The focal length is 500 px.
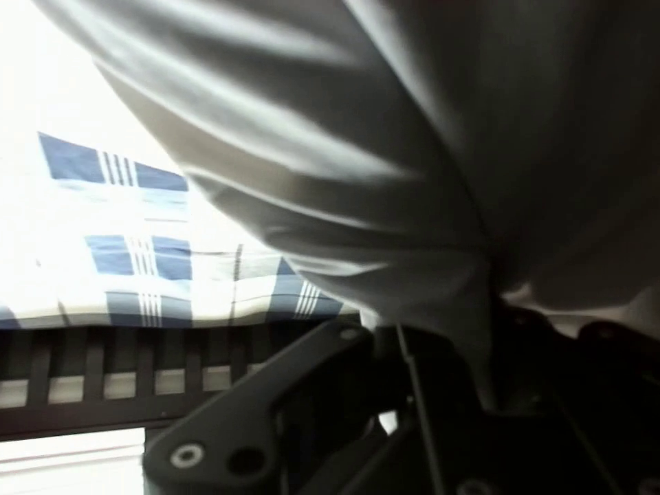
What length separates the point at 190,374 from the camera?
3.771 ft

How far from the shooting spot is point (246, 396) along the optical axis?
99mm

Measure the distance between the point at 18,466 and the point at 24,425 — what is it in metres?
0.071

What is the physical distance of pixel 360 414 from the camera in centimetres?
12.3

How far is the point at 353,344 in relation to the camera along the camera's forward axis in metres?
0.116

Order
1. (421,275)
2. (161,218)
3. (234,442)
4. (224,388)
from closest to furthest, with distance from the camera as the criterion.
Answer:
(234,442), (421,275), (161,218), (224,388)

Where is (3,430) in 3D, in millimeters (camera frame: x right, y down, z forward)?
(-605, 339, 956)

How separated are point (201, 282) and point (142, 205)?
1.034 feet

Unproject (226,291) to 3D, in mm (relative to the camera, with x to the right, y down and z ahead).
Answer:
(-217, 92, 1070)

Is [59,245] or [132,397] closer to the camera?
[59,245]

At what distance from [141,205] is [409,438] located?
704mm

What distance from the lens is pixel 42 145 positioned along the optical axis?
1.922 feet

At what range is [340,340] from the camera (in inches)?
4.62

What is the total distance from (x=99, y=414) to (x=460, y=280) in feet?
3.556

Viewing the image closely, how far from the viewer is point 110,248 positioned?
2.708 ft

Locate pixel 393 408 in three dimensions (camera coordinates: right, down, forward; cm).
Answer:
(1.6, 4.0, 12.5)

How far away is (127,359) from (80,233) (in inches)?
17.34

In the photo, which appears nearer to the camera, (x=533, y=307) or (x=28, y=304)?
(x=533, y=307)

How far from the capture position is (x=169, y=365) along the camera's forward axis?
3.743 feet

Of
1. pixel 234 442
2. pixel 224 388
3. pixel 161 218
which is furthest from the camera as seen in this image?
pixel 224 388

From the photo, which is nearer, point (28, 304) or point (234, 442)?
point (234, 442)

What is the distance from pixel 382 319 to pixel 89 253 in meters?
0.813

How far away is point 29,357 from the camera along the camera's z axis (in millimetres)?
1040
